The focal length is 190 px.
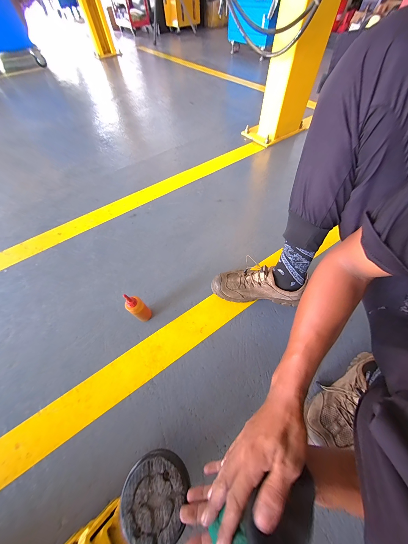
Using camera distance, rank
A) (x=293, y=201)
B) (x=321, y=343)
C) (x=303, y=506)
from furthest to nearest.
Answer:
1. (x=293, y=201)
2. (x=321, y=343)
3. (x=303, y=506)

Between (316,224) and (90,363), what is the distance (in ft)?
2.214

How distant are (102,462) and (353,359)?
66.9 cm

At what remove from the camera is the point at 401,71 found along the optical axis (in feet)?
0.676

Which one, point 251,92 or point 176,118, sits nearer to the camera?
point 176,118

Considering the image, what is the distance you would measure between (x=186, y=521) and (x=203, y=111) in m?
1.910

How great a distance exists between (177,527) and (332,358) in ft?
1.558

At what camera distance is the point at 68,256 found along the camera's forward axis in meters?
0.739

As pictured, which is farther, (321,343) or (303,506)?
(321,343)

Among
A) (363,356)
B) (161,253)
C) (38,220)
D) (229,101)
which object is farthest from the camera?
(229,101)

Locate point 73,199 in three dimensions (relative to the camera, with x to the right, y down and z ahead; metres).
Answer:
(-0.658, -0.363, 0.932)

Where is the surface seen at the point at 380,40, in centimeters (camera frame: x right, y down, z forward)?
(19.7, -25.8, 20.7)

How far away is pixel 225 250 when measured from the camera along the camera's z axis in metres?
0.726

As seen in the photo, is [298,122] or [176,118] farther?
[176,118]

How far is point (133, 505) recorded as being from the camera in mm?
294

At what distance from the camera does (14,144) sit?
1337 mm

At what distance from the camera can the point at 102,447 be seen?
0.438 meters

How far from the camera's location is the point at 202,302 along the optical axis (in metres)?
0.605

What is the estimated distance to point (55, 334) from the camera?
23.12 inches

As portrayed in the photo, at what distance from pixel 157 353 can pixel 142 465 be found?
0.774 feet

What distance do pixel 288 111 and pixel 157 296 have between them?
1253mm

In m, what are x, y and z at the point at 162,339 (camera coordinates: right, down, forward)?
(-0.125, 0.202, 0.553)

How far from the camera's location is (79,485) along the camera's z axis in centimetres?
41.2
